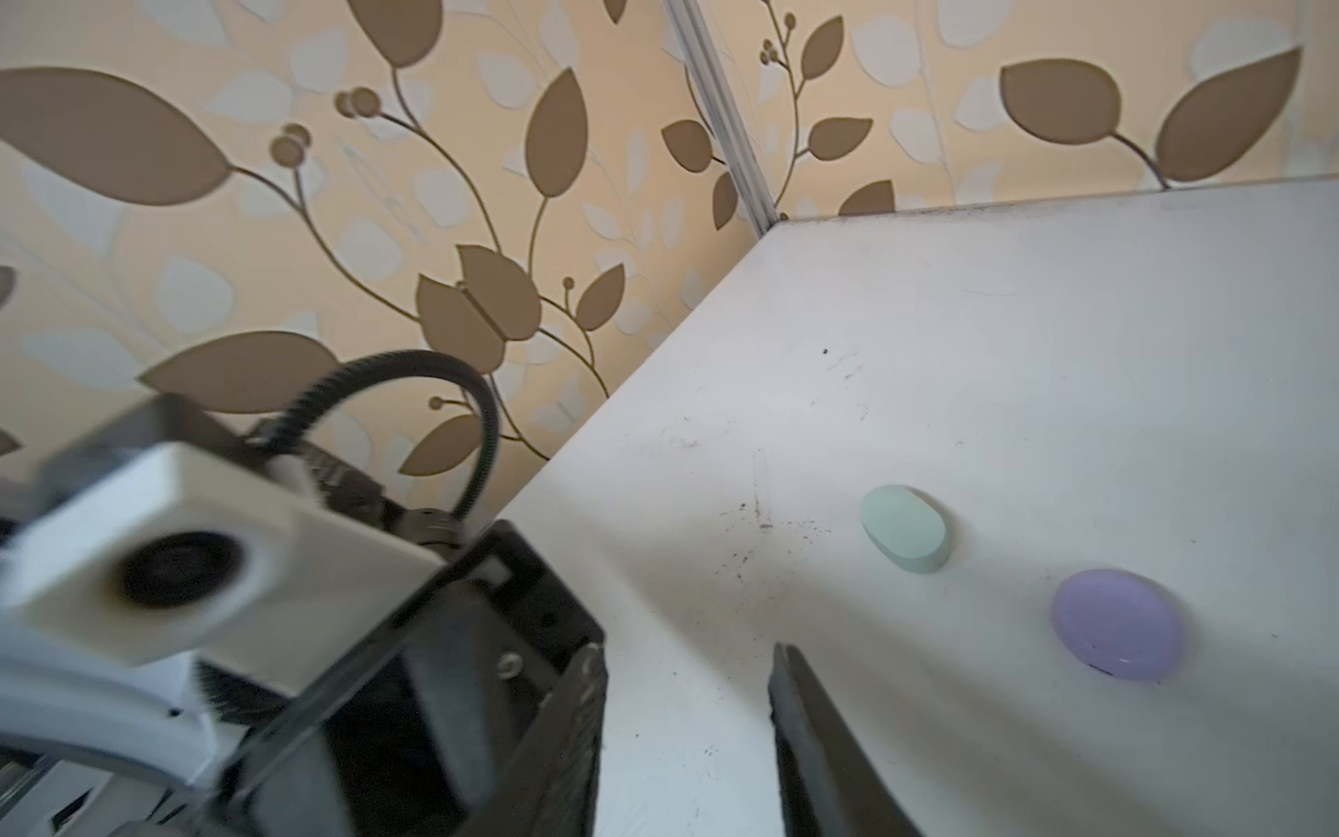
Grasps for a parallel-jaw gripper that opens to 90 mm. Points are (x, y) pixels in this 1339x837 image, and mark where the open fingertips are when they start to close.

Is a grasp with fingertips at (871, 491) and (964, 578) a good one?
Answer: Yes

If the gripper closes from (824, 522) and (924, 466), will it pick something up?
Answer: No

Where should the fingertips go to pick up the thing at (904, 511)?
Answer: [[869, 565], [940, 507]]

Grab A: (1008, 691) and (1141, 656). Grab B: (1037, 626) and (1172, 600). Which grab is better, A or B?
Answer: B

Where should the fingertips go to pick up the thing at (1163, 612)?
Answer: [[1029, 605], [1211, 658]]

